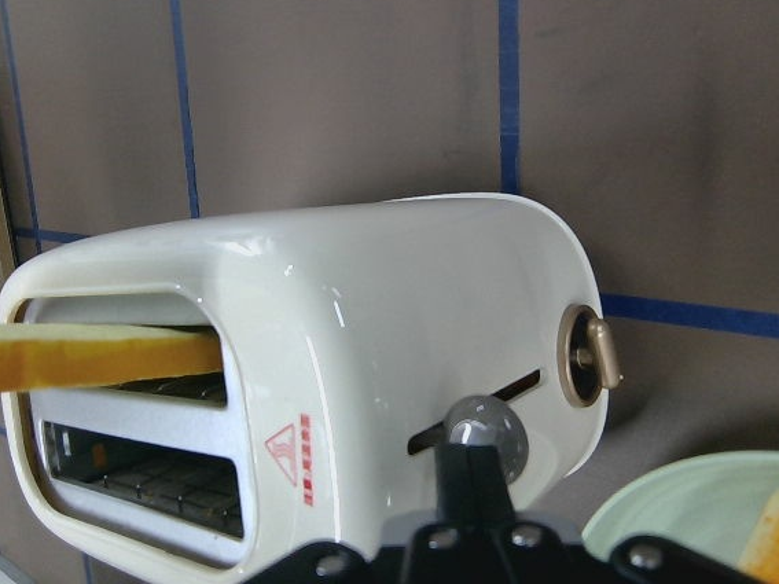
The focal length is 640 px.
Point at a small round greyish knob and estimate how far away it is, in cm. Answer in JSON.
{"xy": [478, 419], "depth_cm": 16.3}
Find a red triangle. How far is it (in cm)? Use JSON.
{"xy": [280, 445], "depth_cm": 17.3}
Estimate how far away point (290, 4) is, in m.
0.363
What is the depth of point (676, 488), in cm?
26.8
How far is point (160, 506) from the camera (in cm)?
23.7
